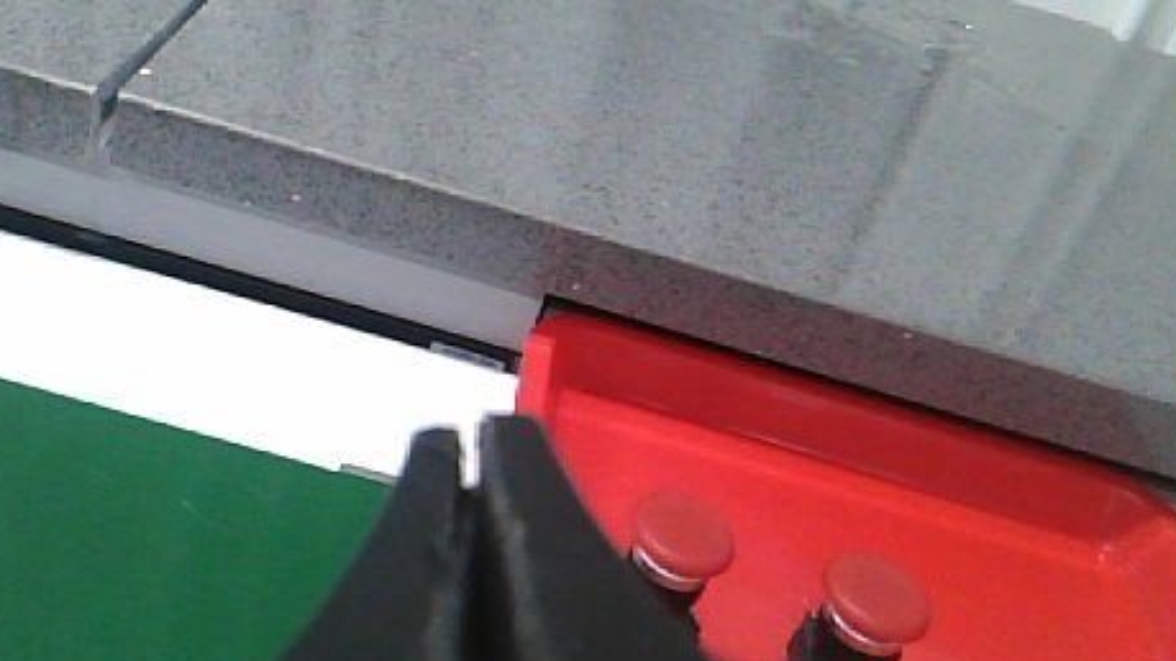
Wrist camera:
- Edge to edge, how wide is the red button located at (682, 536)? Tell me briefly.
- My estimate is 3.5 cm.
